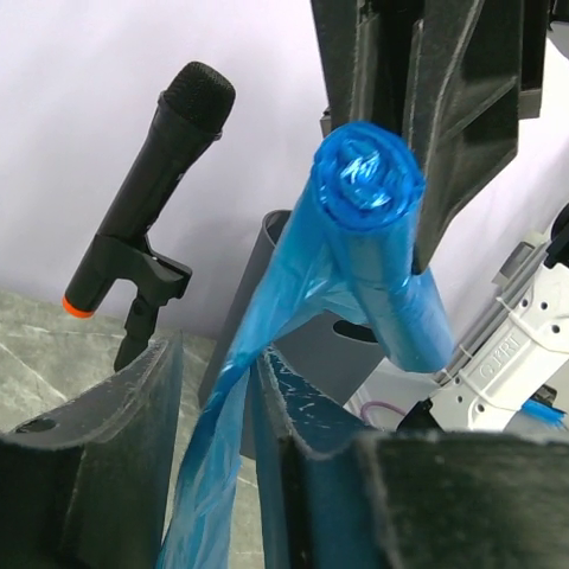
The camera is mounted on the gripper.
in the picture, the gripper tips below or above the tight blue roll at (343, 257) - Below
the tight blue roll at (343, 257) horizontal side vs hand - Right
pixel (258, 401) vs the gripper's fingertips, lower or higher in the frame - Lower
